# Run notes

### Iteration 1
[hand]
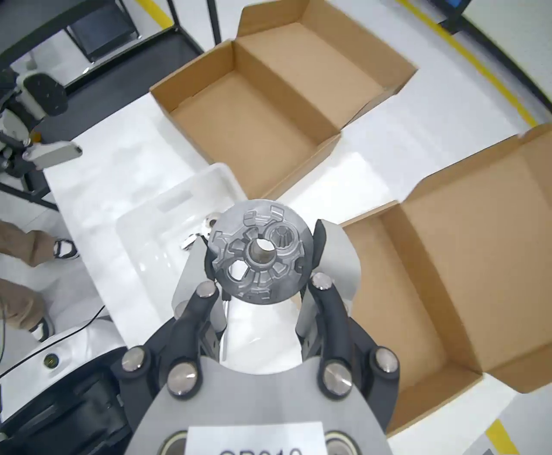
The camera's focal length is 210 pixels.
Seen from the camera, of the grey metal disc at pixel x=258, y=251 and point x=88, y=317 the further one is point x=88, y=317.
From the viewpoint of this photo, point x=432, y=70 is 1.262 m away.
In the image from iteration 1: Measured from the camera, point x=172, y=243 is 0.394 m away.

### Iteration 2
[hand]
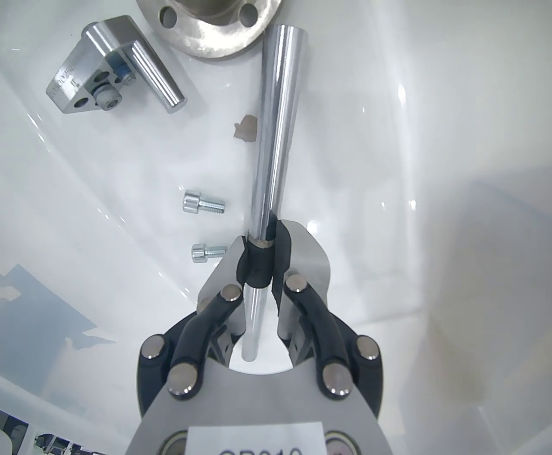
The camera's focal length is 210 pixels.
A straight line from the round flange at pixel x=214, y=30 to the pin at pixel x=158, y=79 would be 0.029 m long.
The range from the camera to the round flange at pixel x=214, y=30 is 0.075 m.

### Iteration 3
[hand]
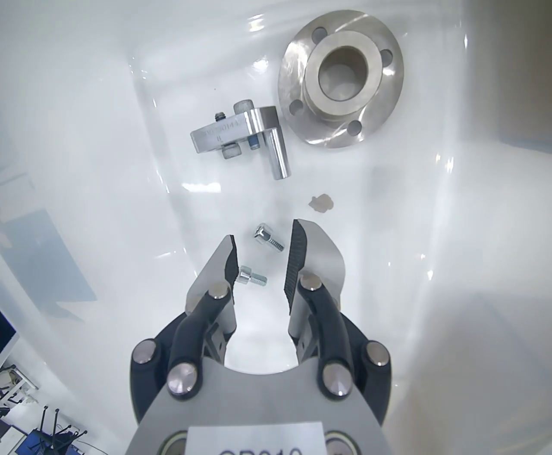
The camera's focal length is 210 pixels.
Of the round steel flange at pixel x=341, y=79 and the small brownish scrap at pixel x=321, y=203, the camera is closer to the round steel flange.
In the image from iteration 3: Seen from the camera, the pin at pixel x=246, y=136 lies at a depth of 0.096 m.

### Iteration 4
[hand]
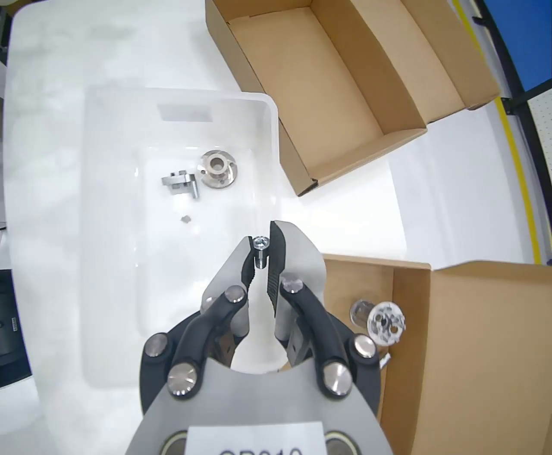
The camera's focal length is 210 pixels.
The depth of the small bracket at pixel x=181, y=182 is 0.282 m.

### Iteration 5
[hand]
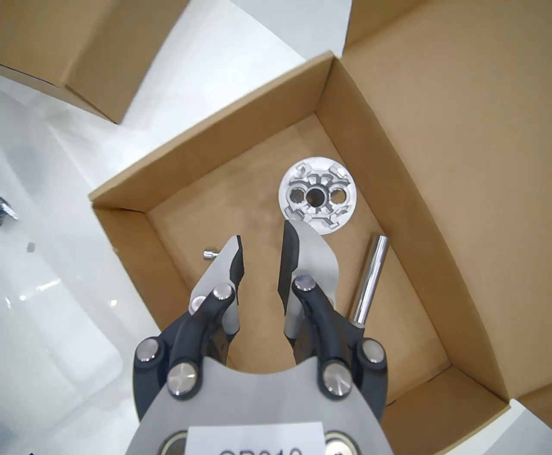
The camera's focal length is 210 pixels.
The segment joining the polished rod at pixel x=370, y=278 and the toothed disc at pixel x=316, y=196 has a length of 0.104 m.

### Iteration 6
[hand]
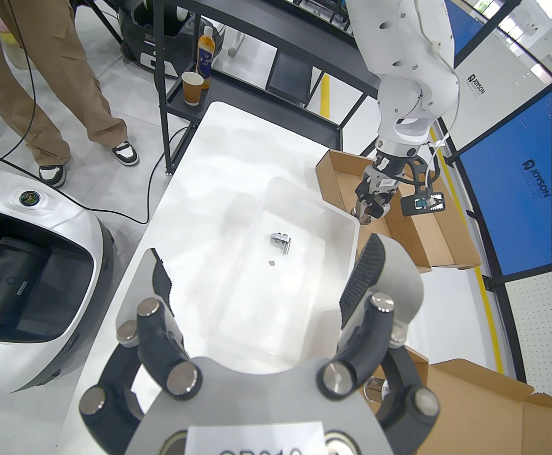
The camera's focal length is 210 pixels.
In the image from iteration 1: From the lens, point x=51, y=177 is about 0.414 m away.
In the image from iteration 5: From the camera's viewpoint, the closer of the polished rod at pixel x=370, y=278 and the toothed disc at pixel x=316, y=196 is the toothed disc.
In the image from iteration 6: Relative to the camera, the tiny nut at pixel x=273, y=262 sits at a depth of 0.405 m.
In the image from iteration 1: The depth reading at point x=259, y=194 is 0.416 m.
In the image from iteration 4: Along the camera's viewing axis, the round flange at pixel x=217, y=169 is 0.297 m out.
